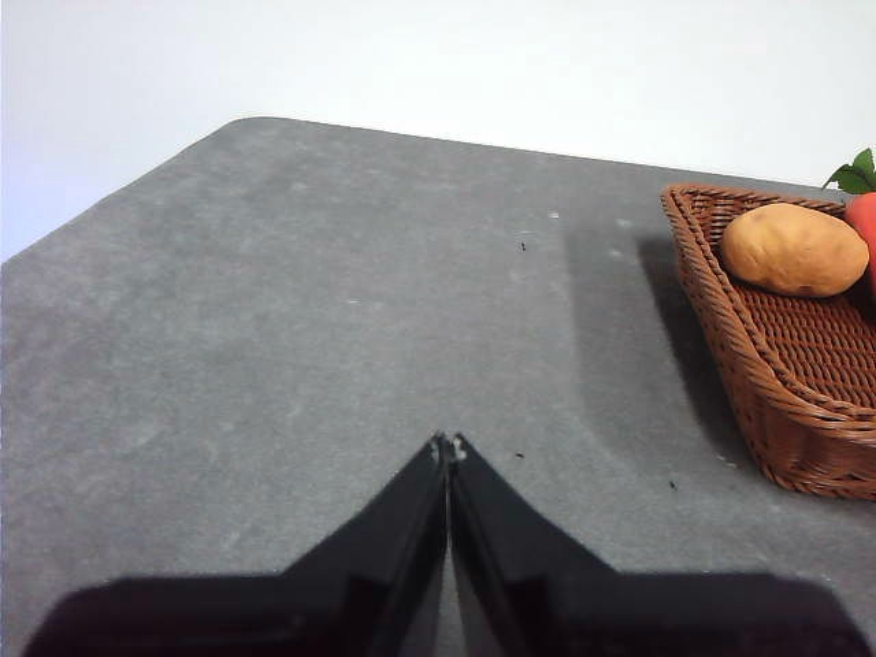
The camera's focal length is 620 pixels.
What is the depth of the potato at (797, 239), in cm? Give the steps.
Physical span: about 6.1 cm
Opposite edges: (783, 294), (806, 208)
Apparent span = sqrt((806 - 783)^2 + (294 - 208)^2) = 89 px
Distance = focal length * physical span / apparent span = 620 * 6.1 / 89 = 42.5 cm
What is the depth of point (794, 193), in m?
0.700
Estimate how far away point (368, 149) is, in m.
0.680
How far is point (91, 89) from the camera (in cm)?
72.6
